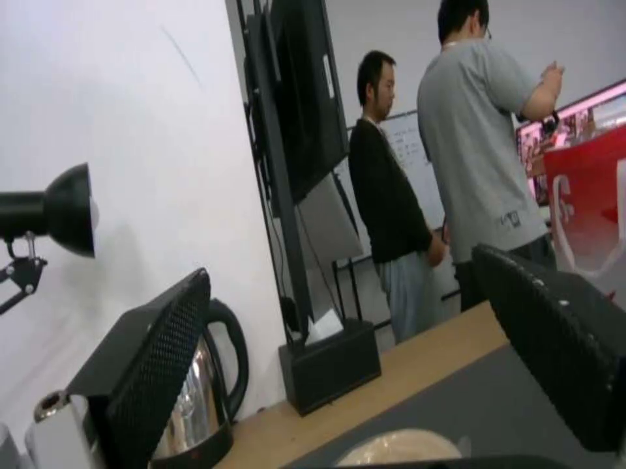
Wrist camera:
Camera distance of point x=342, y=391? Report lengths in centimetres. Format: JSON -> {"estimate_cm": 69.8}
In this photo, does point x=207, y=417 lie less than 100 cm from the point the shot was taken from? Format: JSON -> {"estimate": true}
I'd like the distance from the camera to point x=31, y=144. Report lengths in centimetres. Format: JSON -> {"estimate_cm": 64.9}
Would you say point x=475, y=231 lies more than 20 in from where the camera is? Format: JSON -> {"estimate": true}
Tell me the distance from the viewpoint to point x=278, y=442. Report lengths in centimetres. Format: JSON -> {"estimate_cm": 59.6}
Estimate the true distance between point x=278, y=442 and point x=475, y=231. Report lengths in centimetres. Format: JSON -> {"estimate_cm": 96.6}
